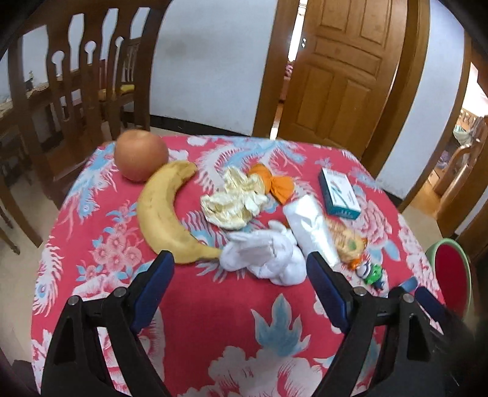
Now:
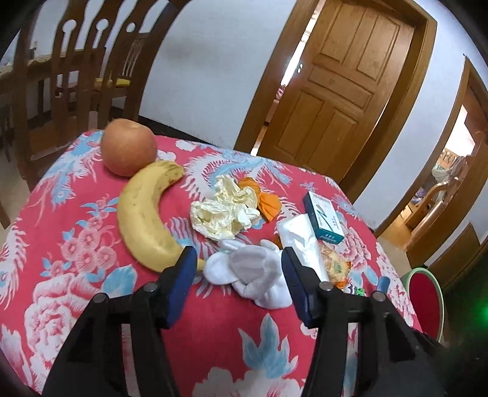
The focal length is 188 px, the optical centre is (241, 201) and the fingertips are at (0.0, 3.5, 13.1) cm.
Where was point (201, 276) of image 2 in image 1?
[217, 263]
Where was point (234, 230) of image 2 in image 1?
[246, 216]
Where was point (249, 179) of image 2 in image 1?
[260, 165]
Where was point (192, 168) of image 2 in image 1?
[204, 162]
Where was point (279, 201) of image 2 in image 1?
[292, 182]
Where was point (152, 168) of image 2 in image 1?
[164, 171]
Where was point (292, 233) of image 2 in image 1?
[298, 215]
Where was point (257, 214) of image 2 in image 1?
[265, 200]
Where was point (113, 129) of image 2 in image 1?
[123, 142]
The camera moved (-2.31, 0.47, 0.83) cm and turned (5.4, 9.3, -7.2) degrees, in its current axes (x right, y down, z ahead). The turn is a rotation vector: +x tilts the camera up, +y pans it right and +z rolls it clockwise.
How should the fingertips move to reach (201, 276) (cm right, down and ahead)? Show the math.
In image 1: (217, 263)
Lens distortion: small
Corrected for the turn = (217, 263) rotated by (-5.4, -9.3, 7.2) degrees = (174, 280)
Shift in x = 174 − 201 = -27 px
Pixels from centre = 174 − 241 = -67 px
Depth = (focal length × move right − pixels from centre × move ahead) / shift = (188 × (-2.31) − (-67) × 0.83) / (-27) = (-434.28 − (-55.61)) / (-27) = -378.67 / (-27) = 14.0 cm
Right of the camera ≈ -3.2 cm
Down from the camera ≈ 6.0 cm
From the fingertips = (right, down, depth) − fingertips = (-3.2, 6.0, 14.0) − (0.0, 3.5, 13.1) = (-3.2, 2.5, 0.9) cm
Is that point where the fingertips would close? no
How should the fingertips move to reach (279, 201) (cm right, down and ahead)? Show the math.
In image 1: (292, 182)
Lens distortion: too large to triangulate
Depth by eye ≈ 25.9 cm
Right of the camera = (x − centre x) × depth / focal length = (279 − 241) × 25.9 / 188 = 5.2 cm
Down from the camera = (y − centre y) × depth / focal length = (201 − 201) × 25.9 / 188 = 0.0 cm
From the fingertips = (right, down, depth) − fingertips = (5.2, 0.0, 25.9) − (0.0, 3.5, 13.1) = (5.2, -3.5, 12.8) cm
Is that point where the fingertips would close? no
